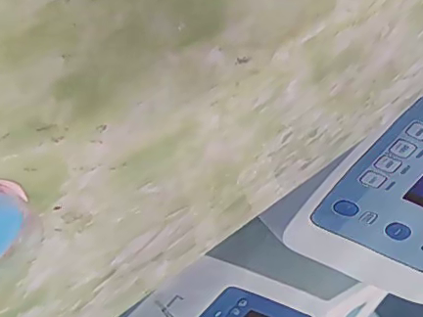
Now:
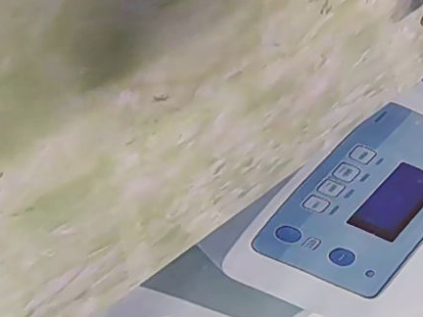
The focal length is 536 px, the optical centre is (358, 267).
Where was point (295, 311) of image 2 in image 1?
[352, 283]
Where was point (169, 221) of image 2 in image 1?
[238, 189]
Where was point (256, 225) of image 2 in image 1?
[314, 199]
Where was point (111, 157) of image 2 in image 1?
[195, 117]
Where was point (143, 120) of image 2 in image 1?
[225, 82]
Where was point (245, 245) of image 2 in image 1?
[304, 217]
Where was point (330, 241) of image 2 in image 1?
[386, 215]
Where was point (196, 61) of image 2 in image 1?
[276, 23]
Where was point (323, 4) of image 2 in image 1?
out of view
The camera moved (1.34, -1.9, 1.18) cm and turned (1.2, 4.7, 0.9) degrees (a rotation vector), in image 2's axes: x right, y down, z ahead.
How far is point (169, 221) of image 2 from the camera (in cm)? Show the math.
Match in image 1: (238, 189)
Lens distortion: small
Without the rotation = (238, 189) rotated by (-1.2, -4.7, -0.9) degrees = (190, 201)
Disparity in x = 190 − 169 = 21 px
Pixels from centre = 190 − 358 = -168 px
Depth = (focal length × move right − pixels from centre × move ahead) / disparity = (536 × 1.34 − (-168) × 1.18) / 21 = (718.24 − (-198.24)) / 21 = 916.48 / 21 = 43.6 cm
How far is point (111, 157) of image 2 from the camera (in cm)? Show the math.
Match in image 1: (195, 117)
Lens distortion: small
Without the rotation = (195, 117) rotated by (-1.2, -4.7, -0.9) degrees = (144, 128)
Disparity in x = 144 − 111 = 33 px
Pixels from centre = 144 − 358 = -214 px
Depth = (focal length × move right − pixels from centre × move ahead) / disparity = (536 × 1.34 − (-214) × 1.18) / 33 = (718.24 − (-252.52)) / 33 = 970.76 / 33 = 29.4 cm
